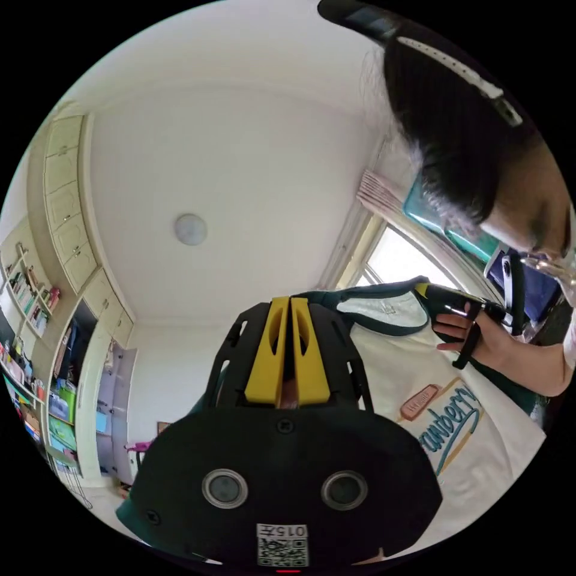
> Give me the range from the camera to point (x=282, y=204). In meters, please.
2.159
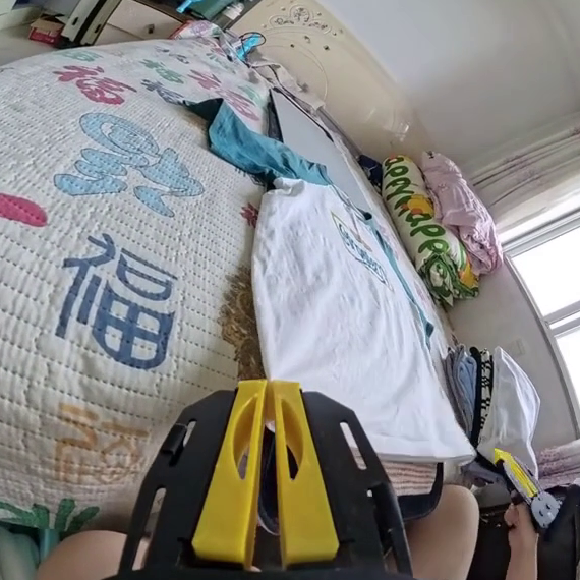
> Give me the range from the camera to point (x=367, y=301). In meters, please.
0.668
